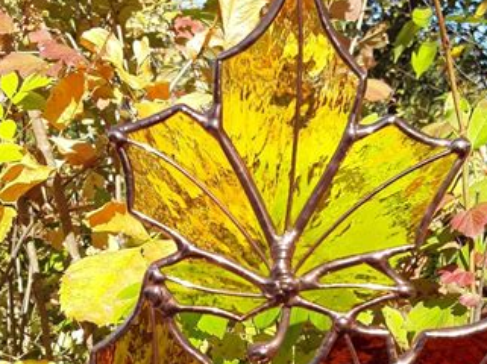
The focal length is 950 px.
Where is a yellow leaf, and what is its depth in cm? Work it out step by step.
Pixel: (106, 282)
Endpoints: (64, 311), (167, 241)
Size in pixels = √((167 − 64)² + (311 − 241)²) = 125 px
Real size ≈ 7.4 cm
Depth = focal length × real size / size in pixels = 950 × 7.4 / 125 = 56.2 cm
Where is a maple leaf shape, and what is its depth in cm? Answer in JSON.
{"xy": [282, 176], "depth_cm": 40.0}
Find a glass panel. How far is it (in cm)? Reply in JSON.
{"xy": [287, 102], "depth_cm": 38.6}
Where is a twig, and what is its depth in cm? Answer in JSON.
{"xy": [442, 26], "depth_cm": 55.3}
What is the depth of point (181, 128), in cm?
38.8
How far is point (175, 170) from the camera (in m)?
0.398
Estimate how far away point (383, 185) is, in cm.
40.1
